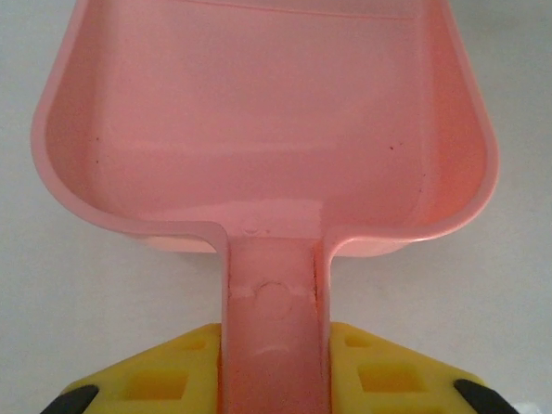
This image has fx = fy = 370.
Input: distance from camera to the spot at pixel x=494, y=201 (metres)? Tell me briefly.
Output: 0.177 m or so.
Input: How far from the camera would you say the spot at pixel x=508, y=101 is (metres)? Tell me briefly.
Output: The spot at pixel x=508, y=101 sits about 0.190 m away.
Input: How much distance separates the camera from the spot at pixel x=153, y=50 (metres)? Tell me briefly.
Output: That's 0.143 m.
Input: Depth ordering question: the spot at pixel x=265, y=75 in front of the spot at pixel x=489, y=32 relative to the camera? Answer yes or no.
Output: yes
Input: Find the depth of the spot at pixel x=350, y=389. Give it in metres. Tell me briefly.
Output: Close to 0.066 m.
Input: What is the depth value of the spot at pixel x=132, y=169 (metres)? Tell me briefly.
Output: Its depth is about 0.132 m.
